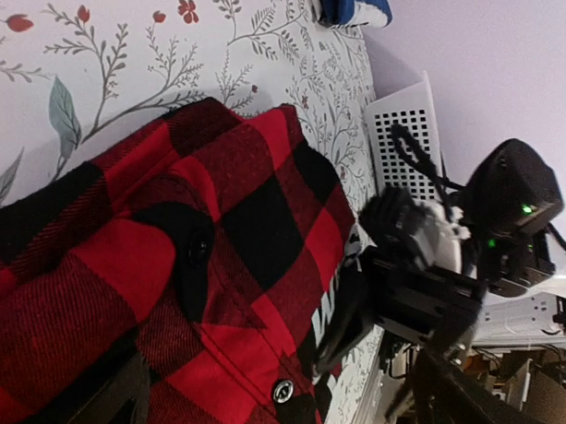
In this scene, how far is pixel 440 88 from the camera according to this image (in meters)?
0.567

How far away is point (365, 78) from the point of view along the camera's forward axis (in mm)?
497

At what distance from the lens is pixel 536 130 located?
505 millimetres

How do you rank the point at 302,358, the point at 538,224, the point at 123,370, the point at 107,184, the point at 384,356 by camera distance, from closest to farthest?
the point at 123,370
the point at 107,184
the point at 302,358
the point at 538,224
the point at 384,356

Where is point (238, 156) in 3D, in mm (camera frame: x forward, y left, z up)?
(127, 18, 23)

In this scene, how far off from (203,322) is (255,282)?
0.030 m

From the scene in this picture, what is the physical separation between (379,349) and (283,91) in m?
0.458

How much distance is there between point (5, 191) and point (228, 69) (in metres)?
0.138

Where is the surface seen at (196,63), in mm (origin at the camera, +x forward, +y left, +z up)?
(146, 45, 77)

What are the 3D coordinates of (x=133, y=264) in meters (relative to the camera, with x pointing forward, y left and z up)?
(0.076, 0.039, -0.014)

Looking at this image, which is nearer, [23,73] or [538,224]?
[23,73]

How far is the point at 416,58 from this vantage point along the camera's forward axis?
0.561 meters

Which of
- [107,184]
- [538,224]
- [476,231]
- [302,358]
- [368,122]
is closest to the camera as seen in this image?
[107,184]

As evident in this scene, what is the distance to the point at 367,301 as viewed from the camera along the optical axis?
20.5 cm

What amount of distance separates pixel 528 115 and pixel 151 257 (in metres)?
0.728

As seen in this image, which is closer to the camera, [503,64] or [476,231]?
[476,231]

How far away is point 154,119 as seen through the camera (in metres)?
0.120

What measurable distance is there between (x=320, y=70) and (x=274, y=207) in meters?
0.220

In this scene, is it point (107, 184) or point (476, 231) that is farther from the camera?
point (476, 231)

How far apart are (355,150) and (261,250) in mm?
296

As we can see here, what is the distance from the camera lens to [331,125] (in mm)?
319

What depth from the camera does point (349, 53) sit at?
1.374 feet

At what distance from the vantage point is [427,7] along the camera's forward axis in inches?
19.78
